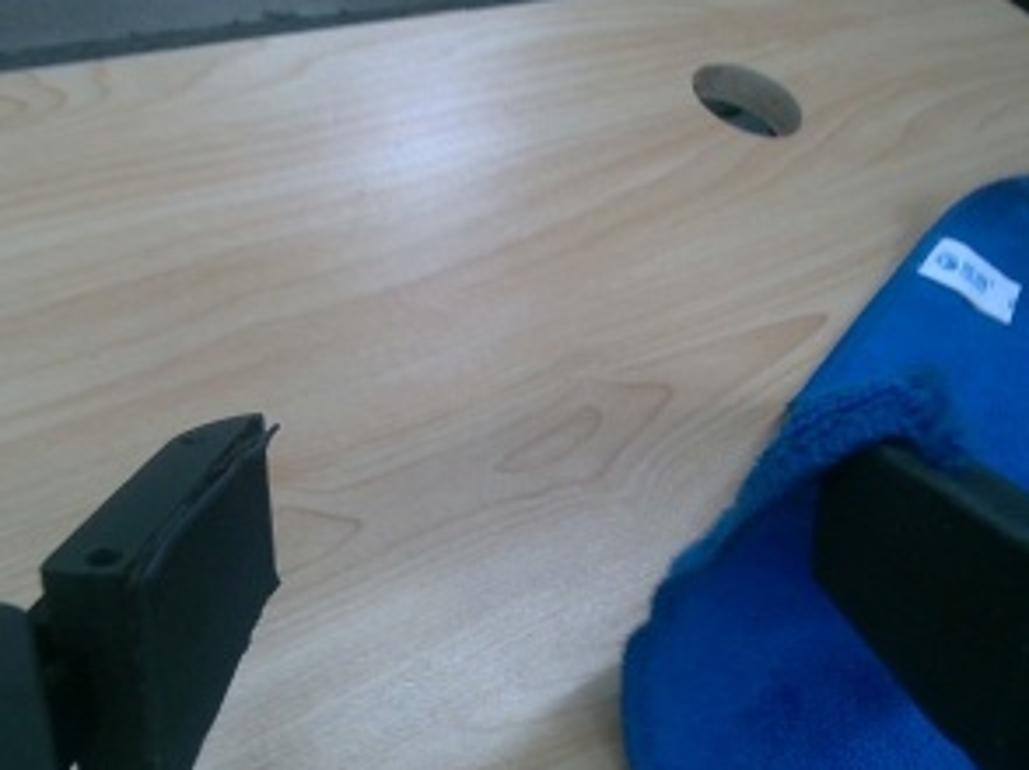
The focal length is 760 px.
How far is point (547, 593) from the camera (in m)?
0.177
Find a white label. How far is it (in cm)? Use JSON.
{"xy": [974, 274], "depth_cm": 26.8}
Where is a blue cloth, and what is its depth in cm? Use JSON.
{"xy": [981, 432], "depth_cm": 23.0}
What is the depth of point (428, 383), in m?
0.204
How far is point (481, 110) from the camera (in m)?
0.276
